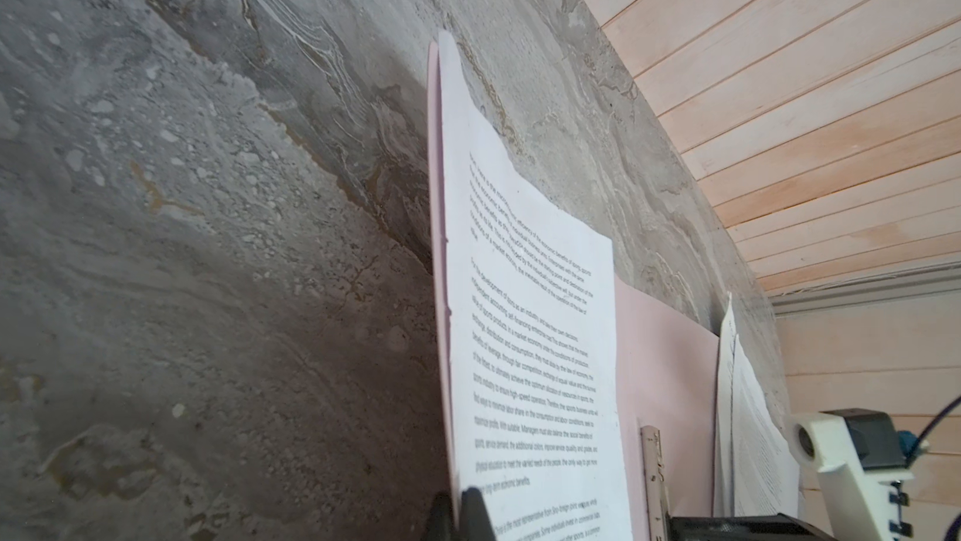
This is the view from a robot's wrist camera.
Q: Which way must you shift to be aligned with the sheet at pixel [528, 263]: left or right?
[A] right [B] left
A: [A]
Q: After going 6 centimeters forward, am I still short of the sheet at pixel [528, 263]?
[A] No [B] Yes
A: [B]
